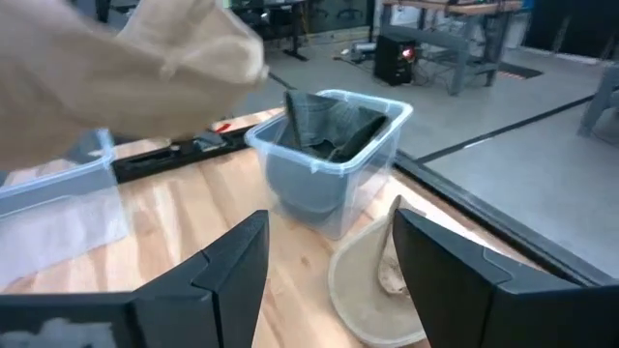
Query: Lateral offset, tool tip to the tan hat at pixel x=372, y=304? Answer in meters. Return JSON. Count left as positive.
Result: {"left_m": -0.07}
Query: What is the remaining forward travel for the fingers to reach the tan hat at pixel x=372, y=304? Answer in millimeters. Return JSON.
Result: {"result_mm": 213}
